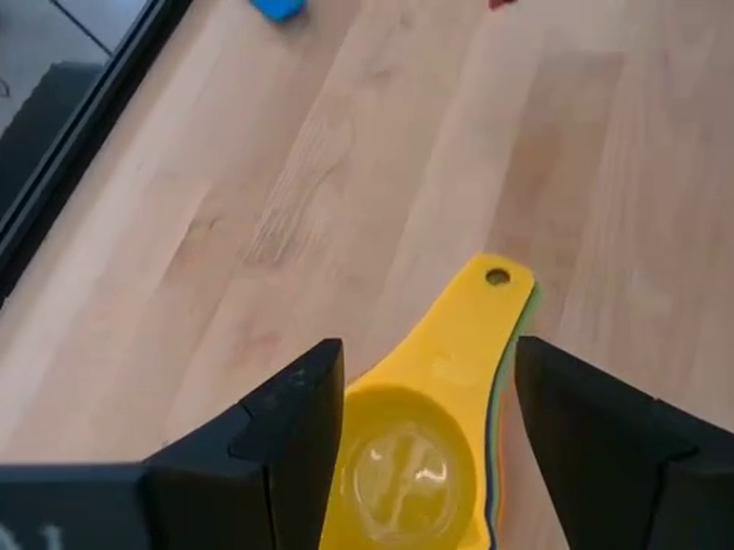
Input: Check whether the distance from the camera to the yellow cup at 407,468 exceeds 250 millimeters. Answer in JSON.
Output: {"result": false}
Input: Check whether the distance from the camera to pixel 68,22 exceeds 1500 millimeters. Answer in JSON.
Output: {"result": true}
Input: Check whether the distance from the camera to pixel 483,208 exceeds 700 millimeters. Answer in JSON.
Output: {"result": false}
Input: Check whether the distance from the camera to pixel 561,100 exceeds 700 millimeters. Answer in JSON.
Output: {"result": false}
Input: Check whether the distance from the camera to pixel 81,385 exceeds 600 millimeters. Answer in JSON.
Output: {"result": false}
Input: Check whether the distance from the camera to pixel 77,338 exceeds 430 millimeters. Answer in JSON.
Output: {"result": false}
